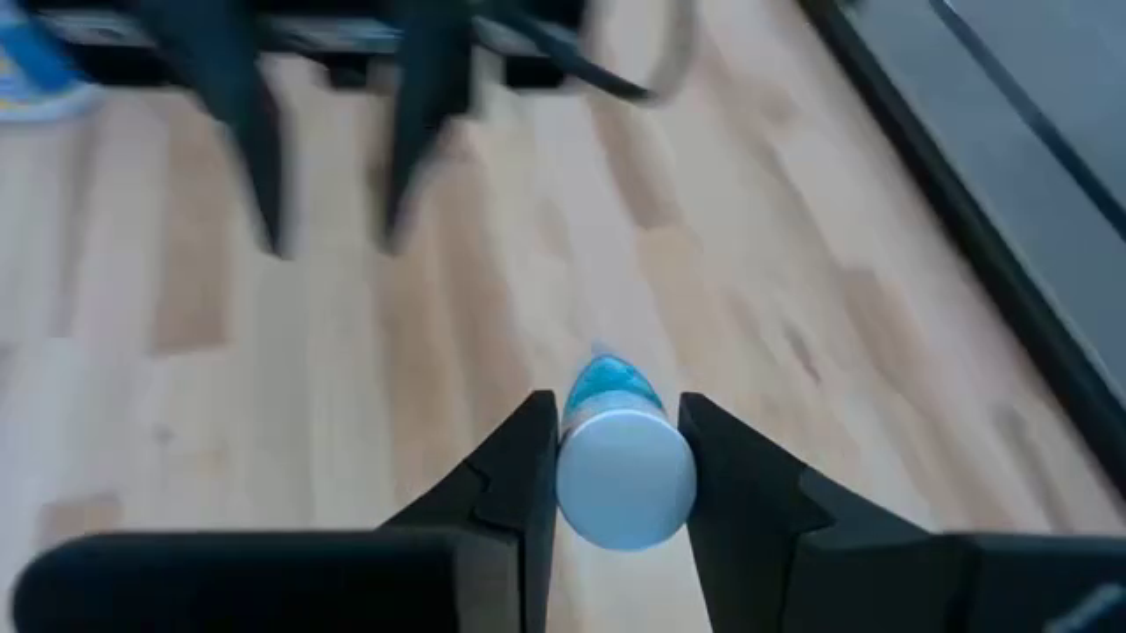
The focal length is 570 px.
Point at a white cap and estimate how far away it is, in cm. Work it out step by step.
Location: (627, 465)
Edges: (626, 408), (626, 549)
Size in pixels = 549 - 408 = 141 px
Real size ≈ 2.2 cm
Distance from the camera = focal length · real size / size in pixels = 570 · 2.2 / 141 = 8.9 cm
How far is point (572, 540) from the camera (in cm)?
30.2
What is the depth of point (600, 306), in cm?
36.8
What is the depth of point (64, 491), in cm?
29.8
